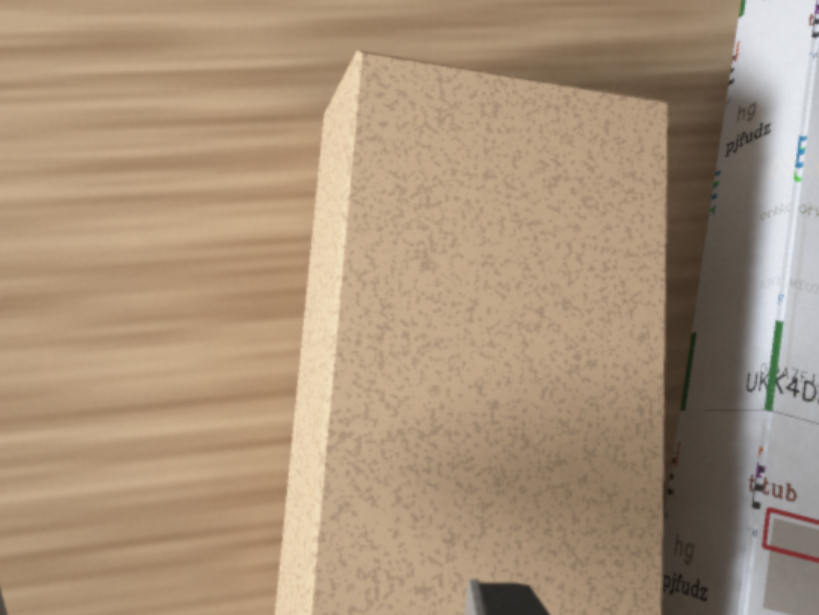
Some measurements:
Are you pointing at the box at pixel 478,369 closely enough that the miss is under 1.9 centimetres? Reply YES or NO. NO
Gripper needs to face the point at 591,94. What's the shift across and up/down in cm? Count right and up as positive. [5.9, 3.0]
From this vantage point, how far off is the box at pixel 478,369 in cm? 14.3
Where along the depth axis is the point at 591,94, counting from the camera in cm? 15.6
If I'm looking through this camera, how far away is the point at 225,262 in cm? 17.4
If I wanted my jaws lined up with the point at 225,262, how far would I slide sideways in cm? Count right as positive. -1.0
